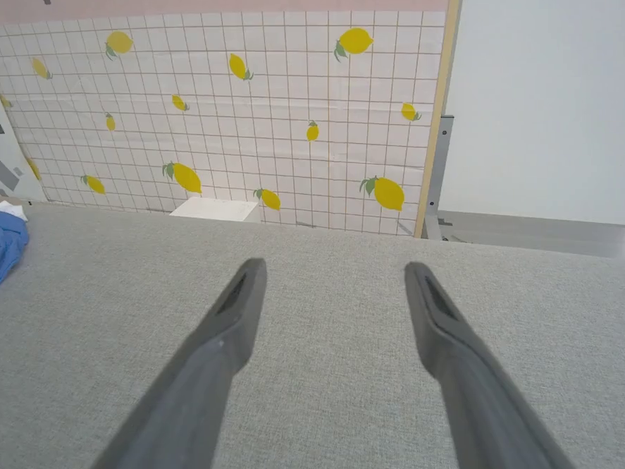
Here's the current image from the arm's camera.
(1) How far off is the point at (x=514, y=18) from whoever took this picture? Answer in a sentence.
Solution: The camera is separated from the point at (x=514, y=18) by 806mm.
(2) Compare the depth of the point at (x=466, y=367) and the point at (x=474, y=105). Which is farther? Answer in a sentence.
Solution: Between the point at (x=466, y=367) and the point at (x=474, y=105), the more distant from the lens is the point at (x=474, y=105).
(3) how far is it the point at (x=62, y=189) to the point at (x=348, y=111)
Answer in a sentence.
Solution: The distance separating the point at (x=62, y=189) and the point at (x=348, y=111) is roughly 993mm.
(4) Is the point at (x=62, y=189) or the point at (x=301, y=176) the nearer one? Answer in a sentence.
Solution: Between the point at (x=62, y=189) and the point at (x=301, y=176), the one that comes first in depth is the point at (x=301, y=176).
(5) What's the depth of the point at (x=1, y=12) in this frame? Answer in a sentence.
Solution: The point at (x=1, y=12) is at a depth of 890mm.
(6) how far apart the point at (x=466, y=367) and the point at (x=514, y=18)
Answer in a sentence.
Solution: The actual distance between the point at (x=466, y=367) and the point at (x=514, y=18) is close to 1021mm.
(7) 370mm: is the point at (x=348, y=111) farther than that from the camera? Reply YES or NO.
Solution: YES
